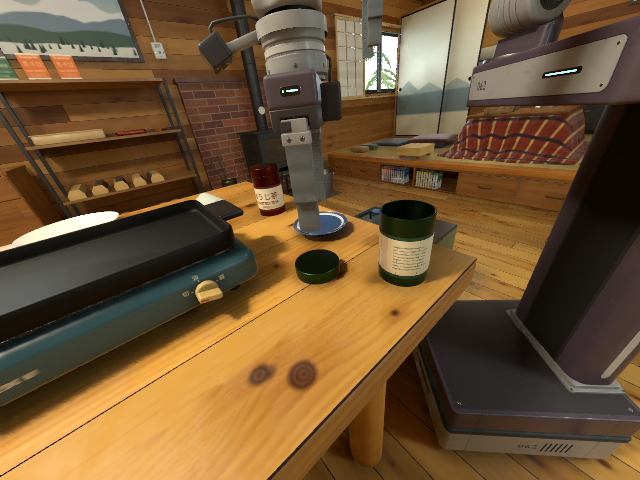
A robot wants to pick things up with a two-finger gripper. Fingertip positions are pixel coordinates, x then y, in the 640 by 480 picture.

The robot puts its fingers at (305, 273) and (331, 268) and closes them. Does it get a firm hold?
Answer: No

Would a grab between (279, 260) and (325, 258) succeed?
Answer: No

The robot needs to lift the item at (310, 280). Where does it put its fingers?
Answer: [[291, 272], [344, 265]]

